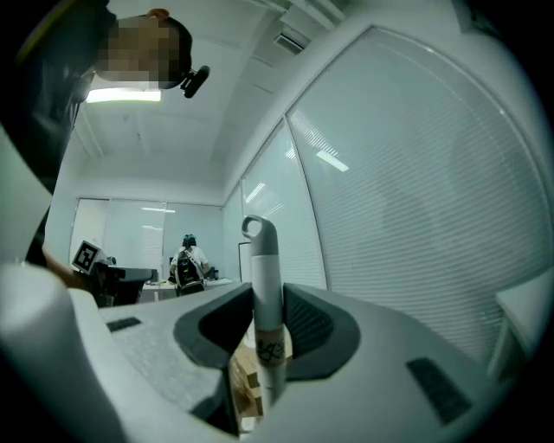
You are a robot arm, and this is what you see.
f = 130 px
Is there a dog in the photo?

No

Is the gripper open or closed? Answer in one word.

Closed

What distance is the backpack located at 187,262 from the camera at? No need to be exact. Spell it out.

One hundred thirty-one centimetres.

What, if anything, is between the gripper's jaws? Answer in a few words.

A white stick with a grey looped end

